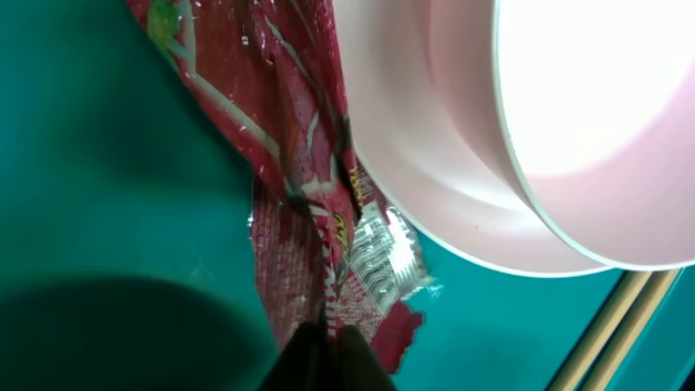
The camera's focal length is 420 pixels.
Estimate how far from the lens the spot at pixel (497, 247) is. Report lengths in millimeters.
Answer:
Roughly 126 mm from the viewpoint.
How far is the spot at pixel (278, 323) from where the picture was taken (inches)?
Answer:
Estimated at 4.3 in.
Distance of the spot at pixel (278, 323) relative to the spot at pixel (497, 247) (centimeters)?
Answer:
~6.8 cm
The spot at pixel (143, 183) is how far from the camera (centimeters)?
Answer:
Approximately 11.0 cm.
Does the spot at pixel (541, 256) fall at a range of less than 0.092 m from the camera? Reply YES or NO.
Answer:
NO.
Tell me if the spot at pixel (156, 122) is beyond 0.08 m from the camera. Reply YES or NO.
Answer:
YES.
